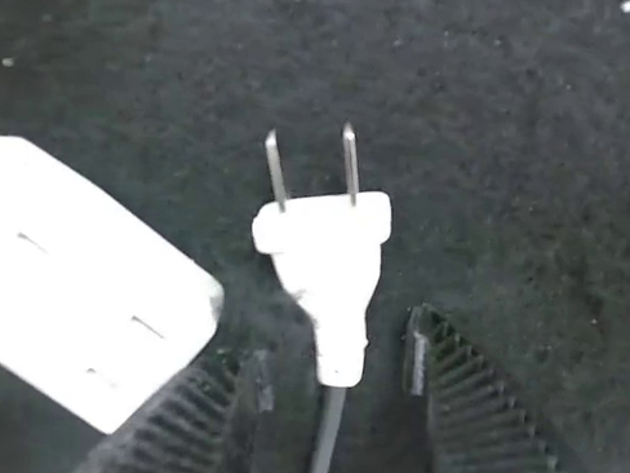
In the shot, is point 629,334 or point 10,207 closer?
point 10,207

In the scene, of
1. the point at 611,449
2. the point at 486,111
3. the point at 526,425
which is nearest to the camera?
the point at 526,425

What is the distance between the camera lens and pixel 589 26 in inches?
4.36

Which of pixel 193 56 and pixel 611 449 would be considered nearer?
pixel 193 56

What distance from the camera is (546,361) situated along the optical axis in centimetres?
12.7

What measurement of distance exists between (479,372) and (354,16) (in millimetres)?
69

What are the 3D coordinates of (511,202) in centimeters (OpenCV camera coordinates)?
(4.0, -0.7, 11.8)

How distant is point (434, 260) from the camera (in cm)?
12.0

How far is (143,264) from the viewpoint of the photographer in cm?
10.2

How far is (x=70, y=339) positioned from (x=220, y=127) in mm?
46

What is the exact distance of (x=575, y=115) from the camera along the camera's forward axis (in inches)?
4.51

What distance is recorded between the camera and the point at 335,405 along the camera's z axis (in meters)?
0.12

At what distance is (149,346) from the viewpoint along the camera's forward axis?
10.5 centimetres

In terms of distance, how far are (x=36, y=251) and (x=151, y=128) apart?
3.0 cm

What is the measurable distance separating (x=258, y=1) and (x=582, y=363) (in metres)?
0.10

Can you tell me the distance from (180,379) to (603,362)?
9.1cm

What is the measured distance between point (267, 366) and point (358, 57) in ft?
0.21

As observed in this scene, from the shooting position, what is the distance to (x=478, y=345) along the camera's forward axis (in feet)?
0.41

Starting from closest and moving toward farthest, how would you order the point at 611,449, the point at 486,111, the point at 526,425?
the point at 526,425, the point at 486,111, the point at 611,449

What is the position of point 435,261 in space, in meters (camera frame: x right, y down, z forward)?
(0.025, 0.005, 0.120)

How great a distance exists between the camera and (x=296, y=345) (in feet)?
0.40

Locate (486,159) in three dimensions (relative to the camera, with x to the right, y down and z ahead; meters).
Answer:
(0.034, -0.015, 0.116)

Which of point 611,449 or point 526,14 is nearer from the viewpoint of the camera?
point 526,14
